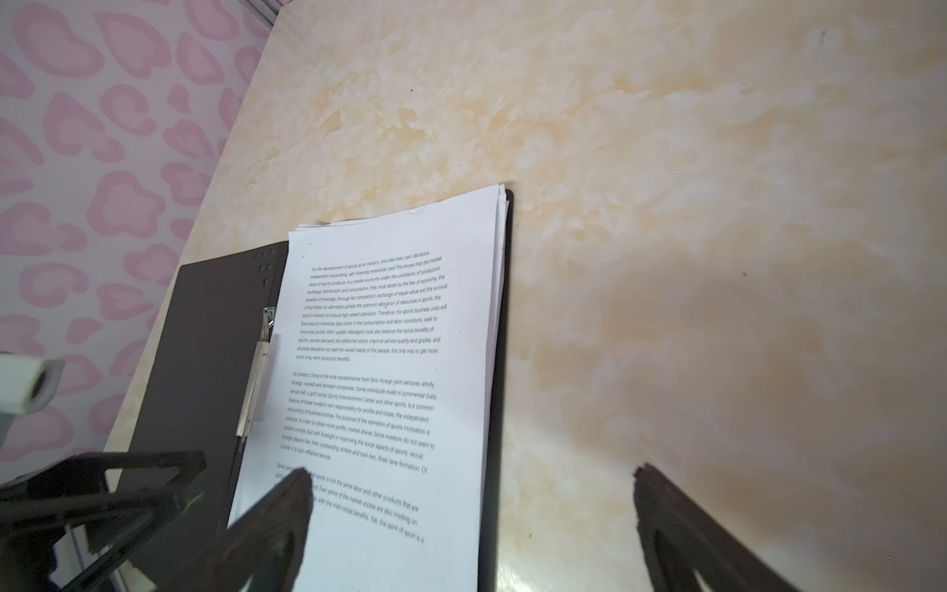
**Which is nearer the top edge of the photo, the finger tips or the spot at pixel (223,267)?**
the spot at pixel (223,267)

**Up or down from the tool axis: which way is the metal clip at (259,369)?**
down

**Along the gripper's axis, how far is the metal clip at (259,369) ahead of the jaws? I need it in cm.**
17.0

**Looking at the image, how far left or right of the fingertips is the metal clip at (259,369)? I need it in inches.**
7.1 to the left

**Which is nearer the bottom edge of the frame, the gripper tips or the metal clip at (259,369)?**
the gripper tips

